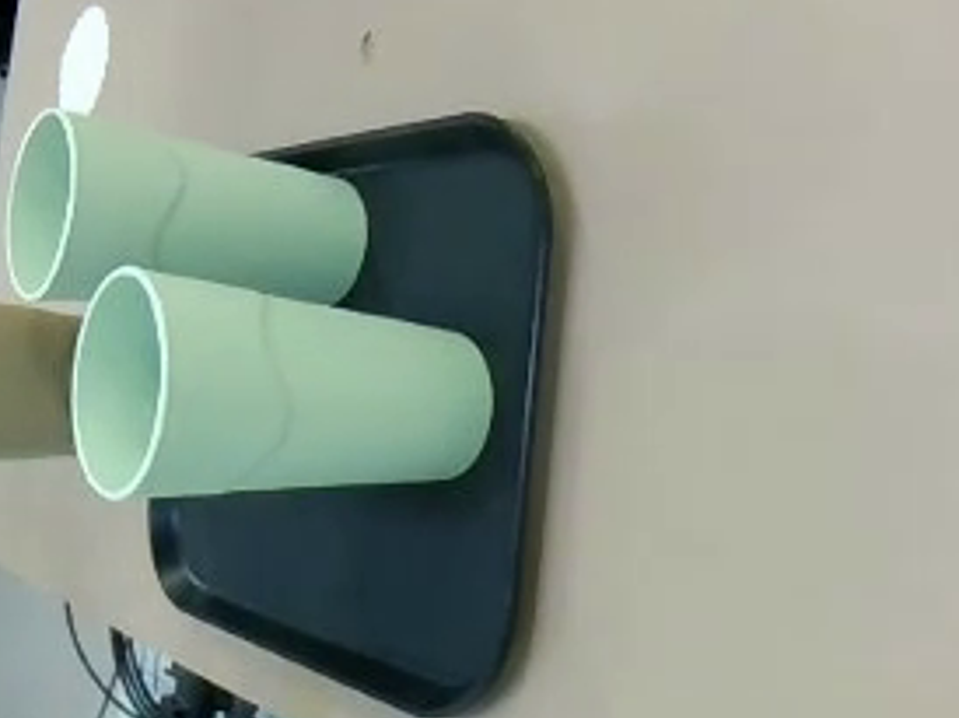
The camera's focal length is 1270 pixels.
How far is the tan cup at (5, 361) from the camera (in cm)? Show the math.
Real size ≈ 7.6 cm
Edge pixels: (0, 455), (9, 305)
Size in pixels = sqrt((9 - 0)^2 + (455 - 305)^2) = 150 px
Depth = focal length * real size / size in pixels = 1270 * 7.6 / 150 = 64.3 cm
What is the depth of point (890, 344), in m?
0.386
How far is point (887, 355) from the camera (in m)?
0.388
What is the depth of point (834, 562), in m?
0.403
